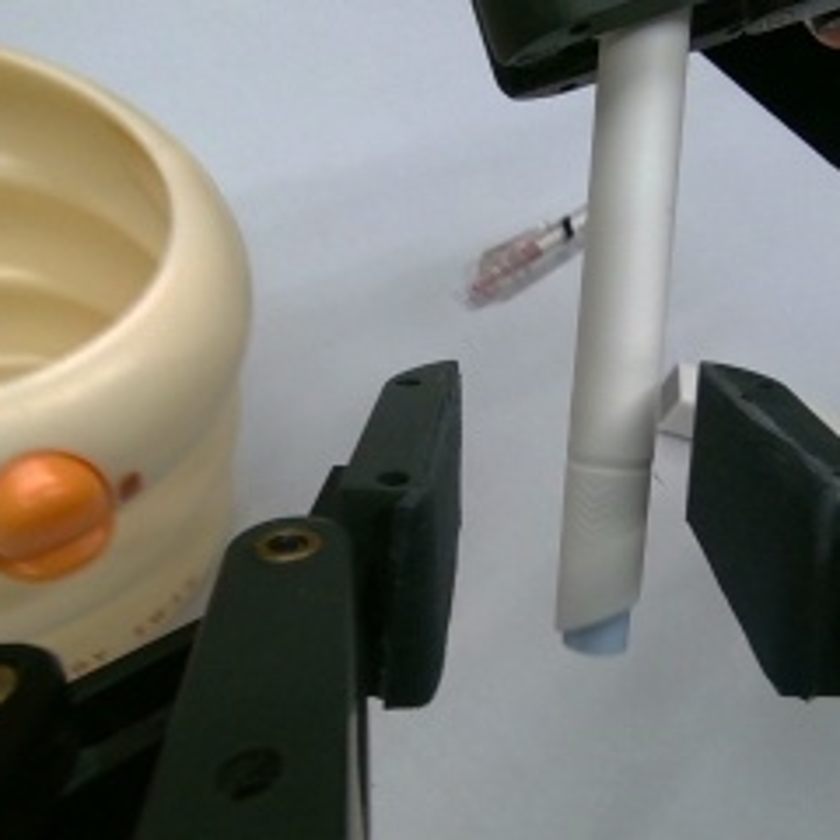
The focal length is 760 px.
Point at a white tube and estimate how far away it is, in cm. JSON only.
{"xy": [642, 61], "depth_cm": 10.1}
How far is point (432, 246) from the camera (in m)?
0.288
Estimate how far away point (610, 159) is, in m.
0.105
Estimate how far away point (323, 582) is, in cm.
6.5
